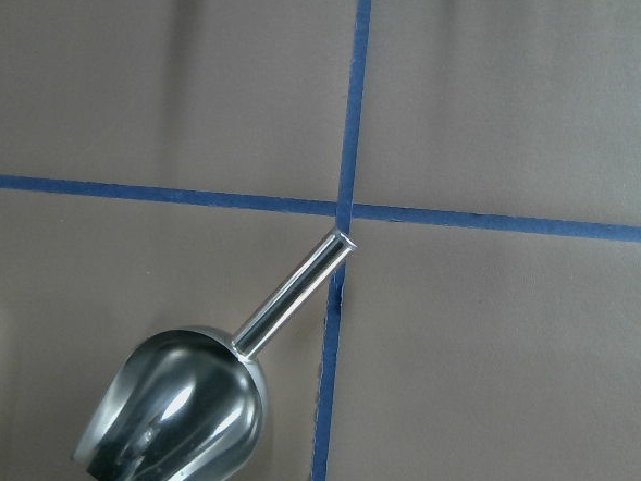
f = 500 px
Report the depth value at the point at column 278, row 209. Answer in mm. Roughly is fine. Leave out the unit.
352

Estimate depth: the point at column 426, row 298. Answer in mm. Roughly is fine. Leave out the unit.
340

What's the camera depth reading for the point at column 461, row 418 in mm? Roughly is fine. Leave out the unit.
332

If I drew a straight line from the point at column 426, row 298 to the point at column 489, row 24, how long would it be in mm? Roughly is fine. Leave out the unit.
195

